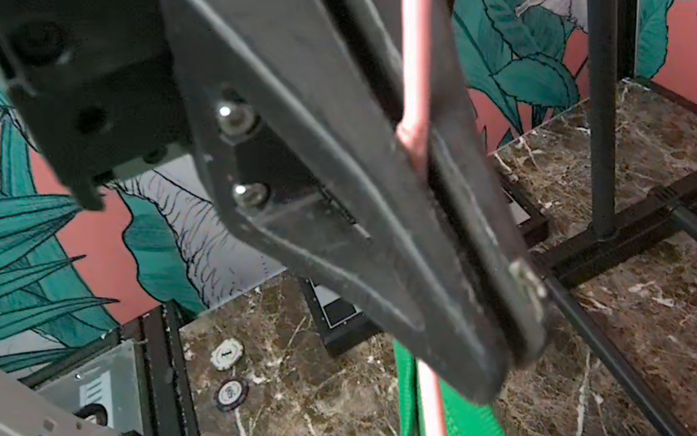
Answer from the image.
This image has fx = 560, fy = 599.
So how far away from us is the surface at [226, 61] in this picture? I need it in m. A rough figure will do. Roughly 0.09 m
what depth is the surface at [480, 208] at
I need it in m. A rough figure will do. Roughly 0.09 m
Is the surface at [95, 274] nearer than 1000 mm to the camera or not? Yes
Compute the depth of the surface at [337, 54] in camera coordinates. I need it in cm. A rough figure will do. Roughly 9 cm
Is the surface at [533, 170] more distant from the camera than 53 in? No
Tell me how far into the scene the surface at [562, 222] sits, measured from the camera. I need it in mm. Roughly 641 mm
